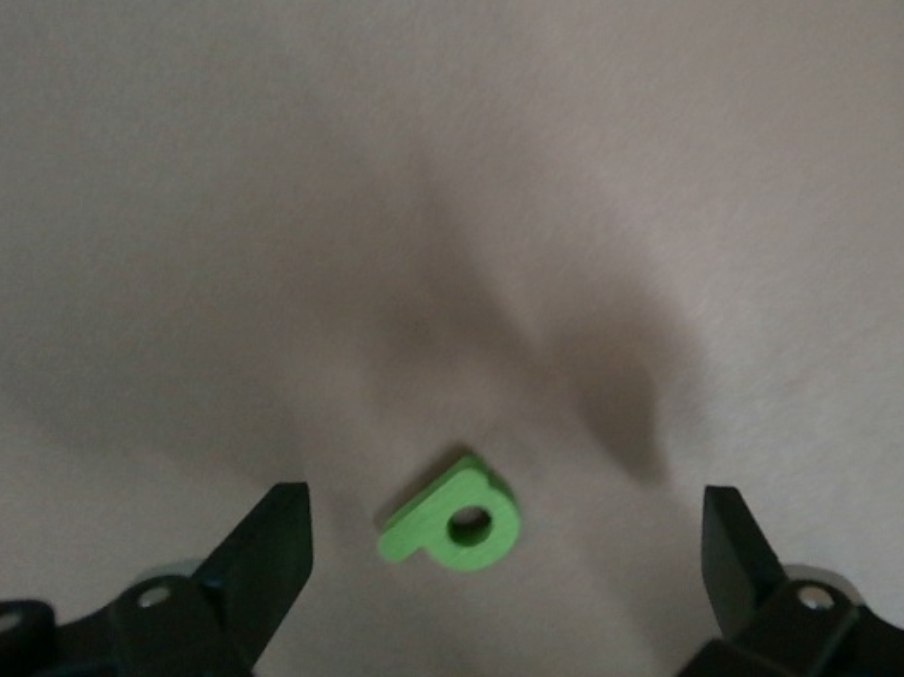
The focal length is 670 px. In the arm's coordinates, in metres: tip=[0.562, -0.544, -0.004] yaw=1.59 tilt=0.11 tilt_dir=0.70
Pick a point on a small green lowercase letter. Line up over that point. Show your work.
Small green lowercase letter: pixel (449, 512)
Where the gripper would land: (506, 523)
Error right in the image ≈ -0.014 m
Error up in the image ≈ 0.006 m
Image right, in the arm's axes = (cos(yaw), sin(yaw)) = (cos(1.59), sin(1.59)) = (-0.019, 1.000)
Image up, in the arm's axes = (-sin(yaw), cos(yaw)) = (-1.000, -0.019)
Move = error right · image right + error up · image up = -0.014 · (-0.019, 1.000) + 0.006 · (-1.000, -0.019) = (-0.006, -0.014) m
New position = tip + move = (0.562, -0.544) + (-0.006, -0.014) = (0.556, -0.558) m
Distance to move = √((-0.006)² + (-0.014)²) = 0.015 m
Lined up before the move (within 0.02 m)? 0.015 < 0.02, so yes
